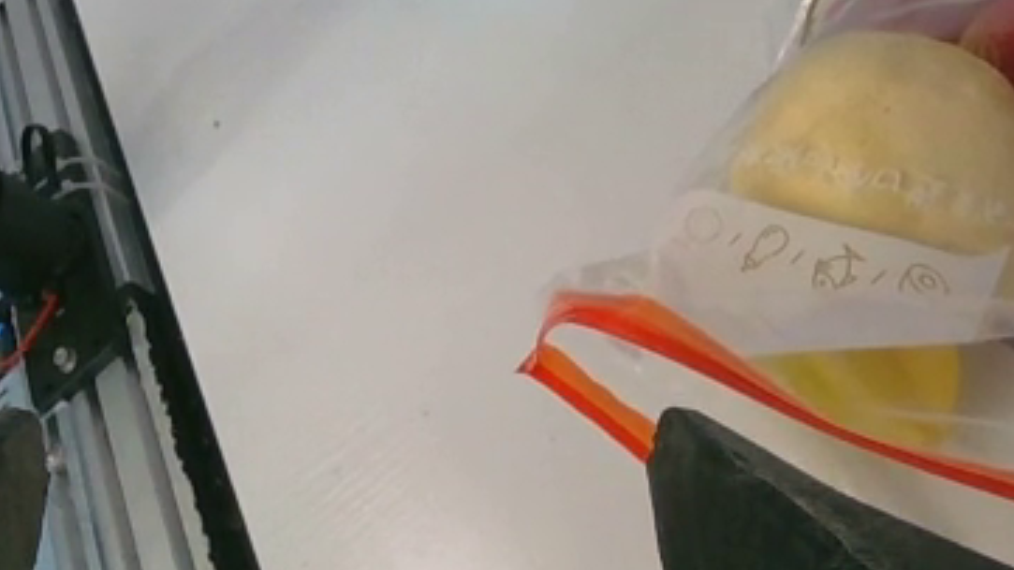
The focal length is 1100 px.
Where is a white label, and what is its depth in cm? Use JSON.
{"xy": [773, 279], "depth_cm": 26.6}
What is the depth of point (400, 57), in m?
0.550
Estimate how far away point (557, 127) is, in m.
0.471
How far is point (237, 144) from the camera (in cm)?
60.4
